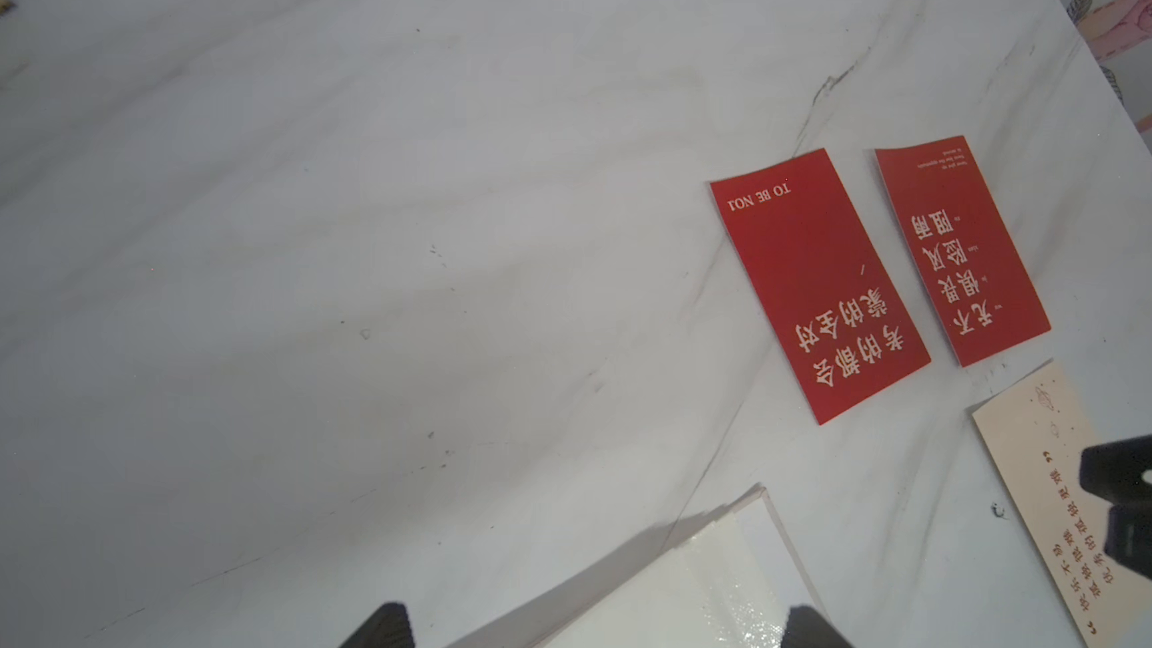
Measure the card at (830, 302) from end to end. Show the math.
Physical size: about 14.1 cm
Edges: (764, 169), (875, 392)
Size in the image = sqrt((875 - 764)^2 + (392 - 169)^2) = 249 px
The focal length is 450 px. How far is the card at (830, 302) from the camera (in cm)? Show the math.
Depth = focal length * physical size / size in the image = 450 * 14.1 / 249 = 25.5 cm
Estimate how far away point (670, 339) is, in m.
0.237
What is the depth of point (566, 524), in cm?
20.5
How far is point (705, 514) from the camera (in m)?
0.222
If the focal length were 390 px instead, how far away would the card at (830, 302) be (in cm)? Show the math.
Depth = focal length * physical size / size in the image = 390 * 14.1 / 249 = 22.1 cm
